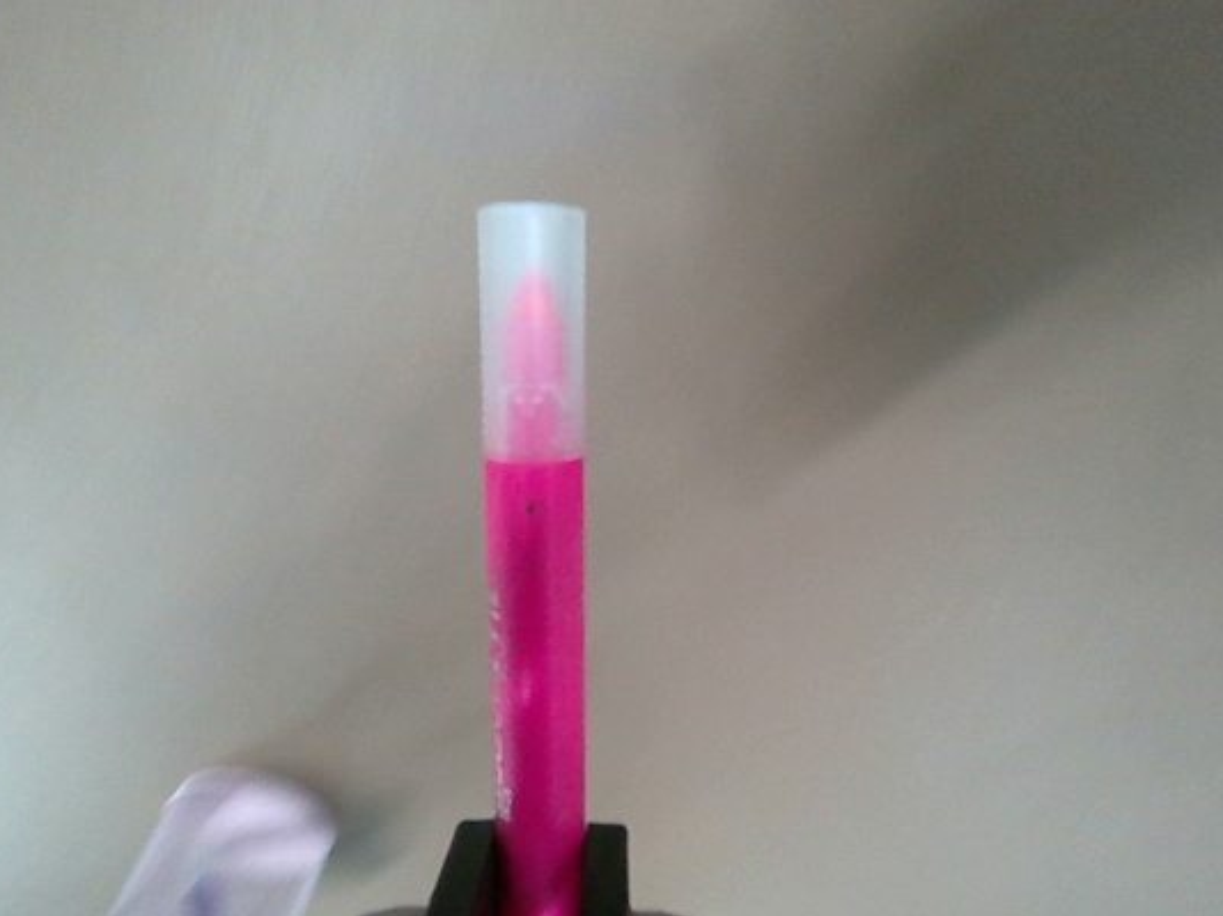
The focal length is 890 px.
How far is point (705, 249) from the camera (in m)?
0.24
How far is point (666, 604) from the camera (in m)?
0.32
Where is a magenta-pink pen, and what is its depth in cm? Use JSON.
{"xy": [531, 242], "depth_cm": 11.8}
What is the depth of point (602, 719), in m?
0.37
